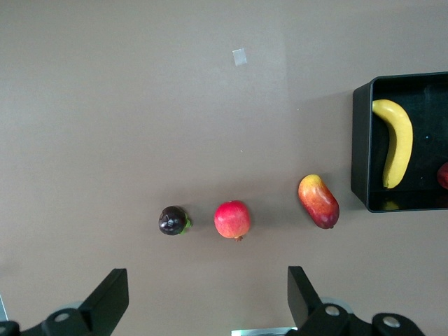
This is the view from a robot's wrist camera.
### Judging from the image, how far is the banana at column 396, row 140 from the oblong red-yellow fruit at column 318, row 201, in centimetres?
20 cm

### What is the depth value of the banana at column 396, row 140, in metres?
0.54 m

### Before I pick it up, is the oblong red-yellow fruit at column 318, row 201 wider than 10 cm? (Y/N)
N

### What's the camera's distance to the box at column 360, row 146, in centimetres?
53 cm

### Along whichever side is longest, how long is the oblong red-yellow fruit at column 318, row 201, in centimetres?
11 cm

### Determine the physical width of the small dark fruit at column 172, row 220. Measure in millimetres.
66 mm

